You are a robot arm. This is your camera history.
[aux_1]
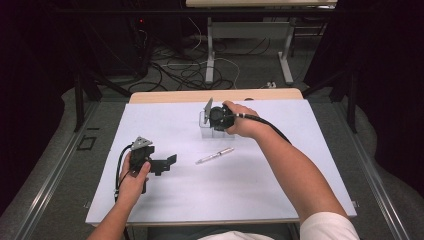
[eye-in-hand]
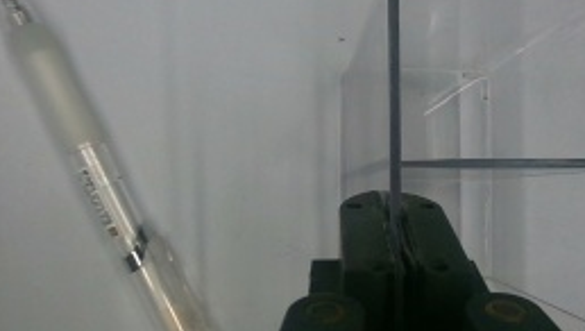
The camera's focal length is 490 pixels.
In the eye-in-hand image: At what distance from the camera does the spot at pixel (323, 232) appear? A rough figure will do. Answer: approx. 19 cm
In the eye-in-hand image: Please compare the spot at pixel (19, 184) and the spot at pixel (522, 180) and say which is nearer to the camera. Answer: the spot at pixel (19, 184)
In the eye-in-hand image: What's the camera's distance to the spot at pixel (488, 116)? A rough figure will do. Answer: approx. 20 cm
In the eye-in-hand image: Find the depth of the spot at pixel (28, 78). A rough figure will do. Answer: approx. 17 cm
